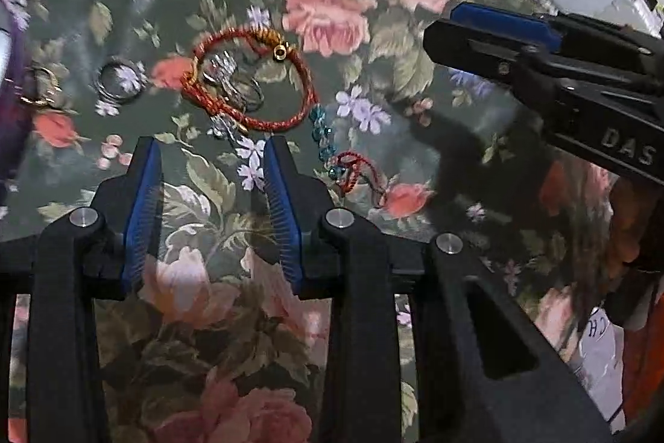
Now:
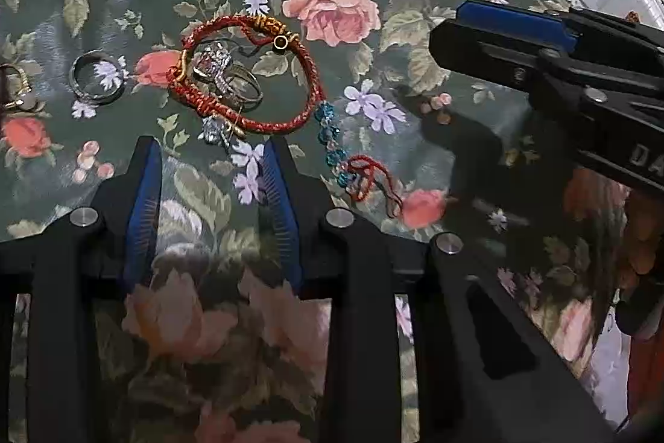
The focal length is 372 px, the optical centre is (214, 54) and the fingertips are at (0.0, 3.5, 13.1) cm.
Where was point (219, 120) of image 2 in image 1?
[226, 118]
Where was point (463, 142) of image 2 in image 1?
[444, 142]
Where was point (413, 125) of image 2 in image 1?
[397, 126]
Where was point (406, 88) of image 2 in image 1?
[391, 94]
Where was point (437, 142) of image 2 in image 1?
[422, 140]
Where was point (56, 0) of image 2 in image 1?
[82, 12]
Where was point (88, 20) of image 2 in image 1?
[111, 30]
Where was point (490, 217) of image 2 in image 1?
[468, 210]
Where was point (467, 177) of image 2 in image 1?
[446, 174]
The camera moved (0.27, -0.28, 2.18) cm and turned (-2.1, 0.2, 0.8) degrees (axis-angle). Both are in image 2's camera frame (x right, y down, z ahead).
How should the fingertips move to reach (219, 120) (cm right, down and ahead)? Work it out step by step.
Match in image 1: (226, 118)
Lens distortion: small
Corrected for the turn = (226, 118) rotated by (2.1, -0.2, -0.8) degrees = (225, 104)
Parallax in y = 104 - 120 = -16 px
Pixels from centre = 104 - 54 = 50 px
Depth = (focal length × move down - pixels from centre × move ahead) / parallax = (372 × (-0.28) - 50 × 2.18) / (-16) = (-104.16 - 109) / (-16) = -213.16 / (-16) = 13.3 cm
Right of the camera = (x - centre x) × depth / focal length = (219 - 214) × 13.3 / 372 = 0.2 cm
Down from the camera = (y - centre y) × depth / focal length = (120 - 54) × 13.3 / 372 = 2.4 cm
From the fingertips = (right, down, depth) - fingertips = (0.2, 2.4, 13.3) - (0.0, 3.5, 13.1) = (0.2, -1.1, 0.2) cm
Would closing now pinch that exact spot? maybe
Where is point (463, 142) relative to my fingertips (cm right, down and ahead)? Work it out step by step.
Match in image 1: (444, 142)
Lens distortion: too large to triangulate
Estimated depth ≈ 12.8 cm
Right of the camera ≈ 10.5 cm
Down from the camera ≈ 3.7 cm
From the fingertips = (right, down, depth) - fingertips = (10.5, 3.7, 12.8) - (0.0, 3.5, 13.1) = (10.5, 0.2, -0.3) cm
Would closing now pinch that exact spot? no
